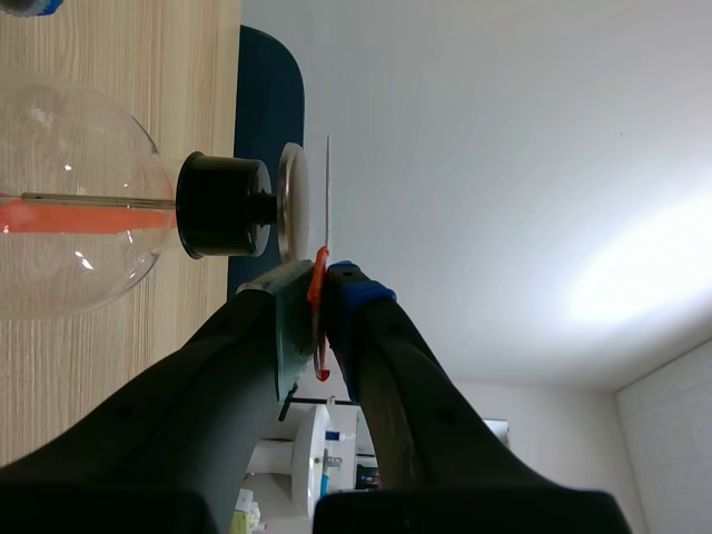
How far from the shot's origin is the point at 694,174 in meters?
1.21

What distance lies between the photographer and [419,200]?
135.2cm

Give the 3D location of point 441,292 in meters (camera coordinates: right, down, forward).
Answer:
(0.318, 0.112, 1.767)

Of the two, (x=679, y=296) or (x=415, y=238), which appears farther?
(x=679, y=296)

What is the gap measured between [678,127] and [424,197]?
0.68m

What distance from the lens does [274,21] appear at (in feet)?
3.10

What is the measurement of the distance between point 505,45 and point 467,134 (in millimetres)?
240

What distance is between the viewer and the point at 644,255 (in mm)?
1502

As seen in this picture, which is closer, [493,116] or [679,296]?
[493,116]

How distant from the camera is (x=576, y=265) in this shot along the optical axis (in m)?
1.57

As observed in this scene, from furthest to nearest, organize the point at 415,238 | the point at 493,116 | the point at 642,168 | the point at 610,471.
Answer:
the point at 610,471 > the point at 415,238 > the point at 642,168 > the point at 493,116

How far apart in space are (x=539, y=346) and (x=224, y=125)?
6.526 ft

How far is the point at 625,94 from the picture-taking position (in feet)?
3.38

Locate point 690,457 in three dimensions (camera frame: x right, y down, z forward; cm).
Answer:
(151.6, 89.5, 198.4)

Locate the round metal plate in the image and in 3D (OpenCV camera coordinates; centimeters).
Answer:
[292, 205], at (-2.4, -2.0, 14.6)

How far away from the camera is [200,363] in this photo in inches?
3.00

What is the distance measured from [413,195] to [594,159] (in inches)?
20.13

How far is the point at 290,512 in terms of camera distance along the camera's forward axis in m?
2.12
